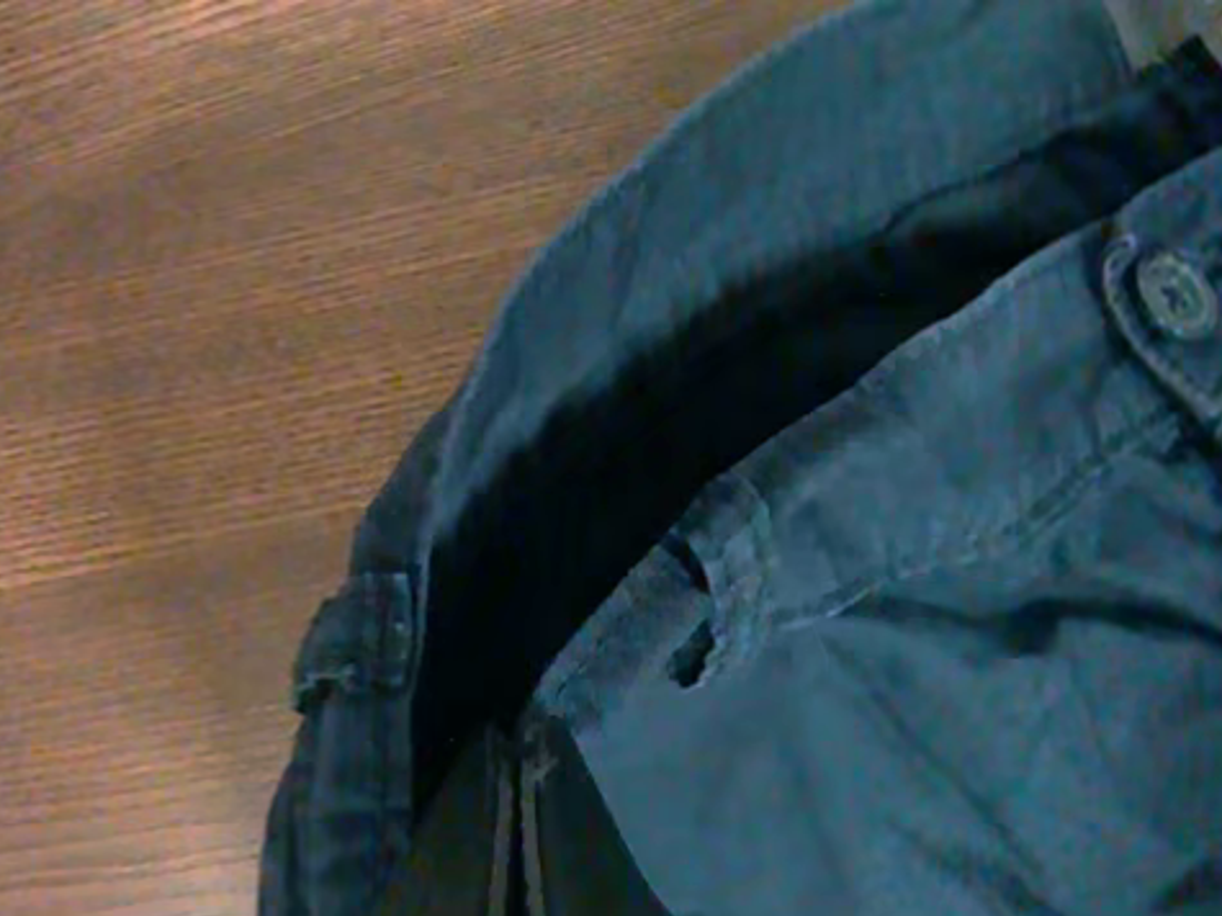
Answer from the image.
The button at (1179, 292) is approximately 0.6 inches in width.
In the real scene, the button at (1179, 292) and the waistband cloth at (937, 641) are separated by 3.5 inches, point to point.
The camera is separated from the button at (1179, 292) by 6.8 inches.
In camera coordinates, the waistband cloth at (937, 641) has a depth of 7.2 inches.
